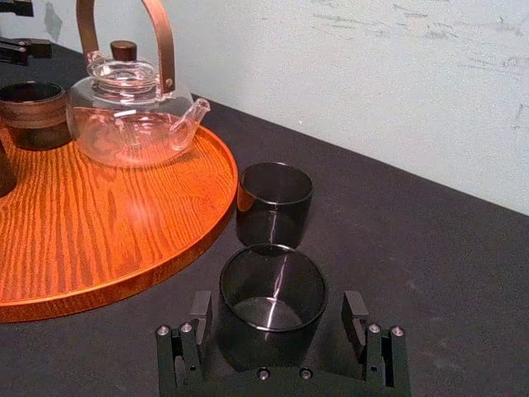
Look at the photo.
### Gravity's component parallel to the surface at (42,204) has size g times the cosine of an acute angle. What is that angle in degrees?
90 deg

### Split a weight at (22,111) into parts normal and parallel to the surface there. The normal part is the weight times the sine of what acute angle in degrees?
0 deg

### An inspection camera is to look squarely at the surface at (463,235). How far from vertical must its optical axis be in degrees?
0 deg

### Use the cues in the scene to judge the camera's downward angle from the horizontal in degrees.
36 deg

